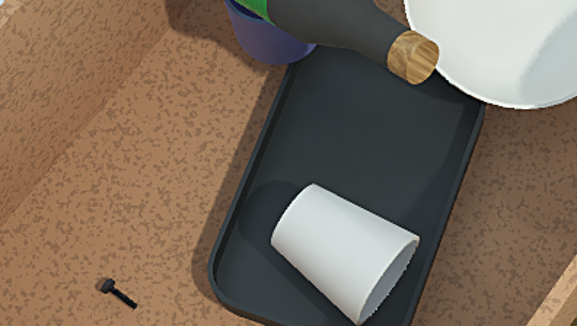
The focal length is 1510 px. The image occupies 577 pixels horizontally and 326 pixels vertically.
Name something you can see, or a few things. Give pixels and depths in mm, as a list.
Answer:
- bowl [513, 2]: 1170 mm
- tray [359, 160]: 1156 mm

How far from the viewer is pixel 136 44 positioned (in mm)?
1171

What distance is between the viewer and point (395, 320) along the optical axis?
1113 mm

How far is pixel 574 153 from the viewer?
114.8 cm

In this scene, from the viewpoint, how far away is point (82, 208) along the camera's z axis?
1.162m

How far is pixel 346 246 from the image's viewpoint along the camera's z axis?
1.059m

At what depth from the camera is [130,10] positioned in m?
1.125

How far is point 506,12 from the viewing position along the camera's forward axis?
45.93 inches

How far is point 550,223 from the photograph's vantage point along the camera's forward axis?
3.712ft
